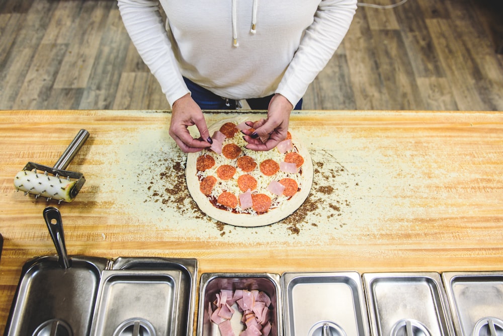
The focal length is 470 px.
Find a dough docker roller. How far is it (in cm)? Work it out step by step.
Position in the image: (54, 175)
Endpoints: (24, 195), (88, 137)
Span in the image = sqrt((88 - 24)^2 + (195 - 137)^2) = 86 px
Actual span ≈ 19.1 cm
Distance from the camera = focal length * actual span / span in the image = 470 * 19.1 / 86 = 104.4 cm
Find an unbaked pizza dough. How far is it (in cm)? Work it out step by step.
Position in the image: (263, 182)
Endpoints: (185, 178), (311, 185)
Span in the image = sqrt((311 - 185)^2 + (185 - 178)^2) = 126 px
Actual span ≈ 29.1 cm
Distance from the camera = focal length * actual span / span in the image = 470 * 29.1 / 126 = 108.5 cm
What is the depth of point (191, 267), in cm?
98.3
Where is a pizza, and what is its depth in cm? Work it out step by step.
Position in the image: (248, 177)
Endpoints: (185, 171), (311, 184)
Span in the image = sqrt((311 - 185)^2 + (184 - 171)^2) = 127 px
Actual span ≈ 29.7 cm
Distance from the camera = focal length * actual span / span in the image = 470 * 29.7 / 127 = 109.9 cm
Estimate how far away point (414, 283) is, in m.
0.989
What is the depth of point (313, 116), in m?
1.195
